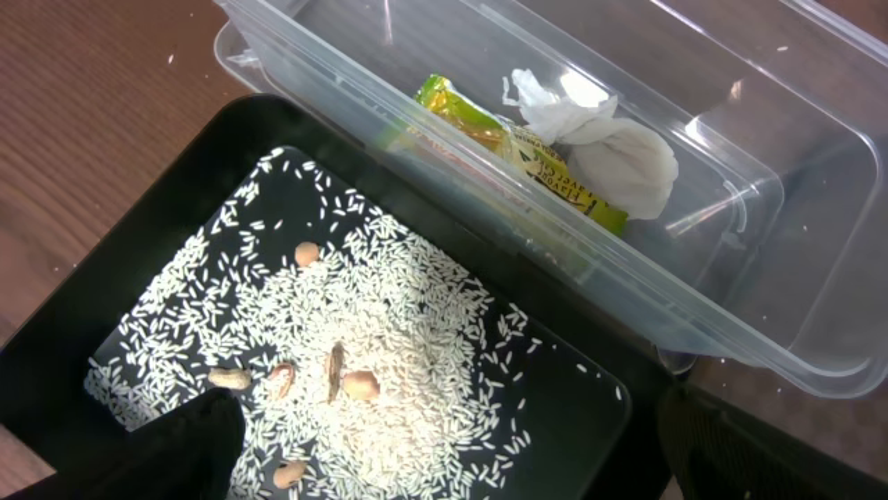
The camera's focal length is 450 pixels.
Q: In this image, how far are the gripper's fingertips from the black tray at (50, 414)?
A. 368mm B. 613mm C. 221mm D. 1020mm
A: C.
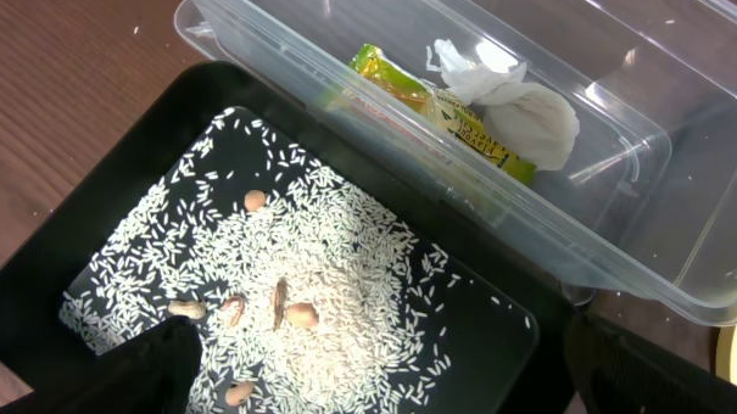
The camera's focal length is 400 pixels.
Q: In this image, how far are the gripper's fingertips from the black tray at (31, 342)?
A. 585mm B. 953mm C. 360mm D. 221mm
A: D.
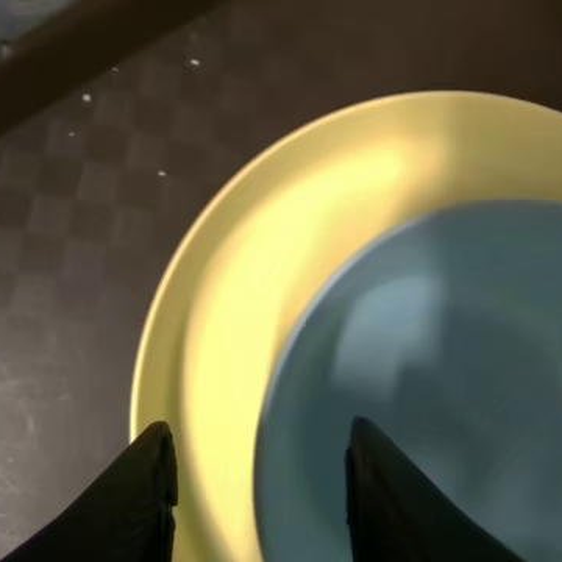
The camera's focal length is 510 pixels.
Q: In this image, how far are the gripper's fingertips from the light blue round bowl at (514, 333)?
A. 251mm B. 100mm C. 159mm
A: B.
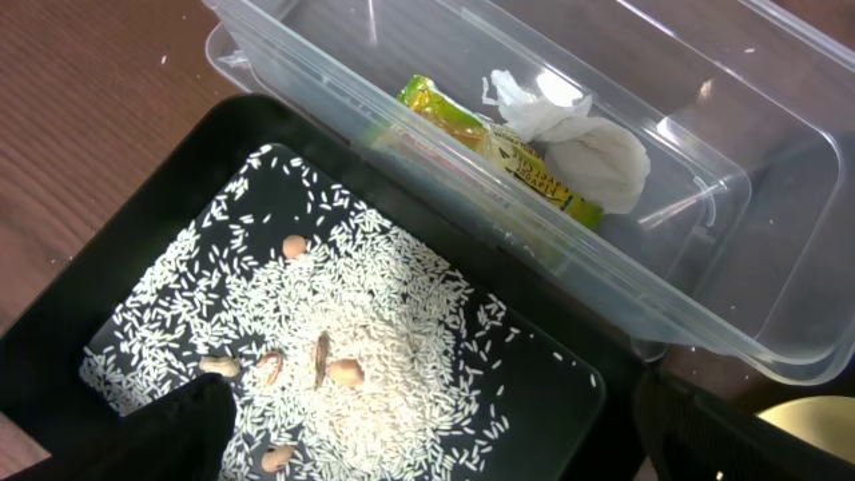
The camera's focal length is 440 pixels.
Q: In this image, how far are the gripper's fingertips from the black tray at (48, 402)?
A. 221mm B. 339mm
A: A.
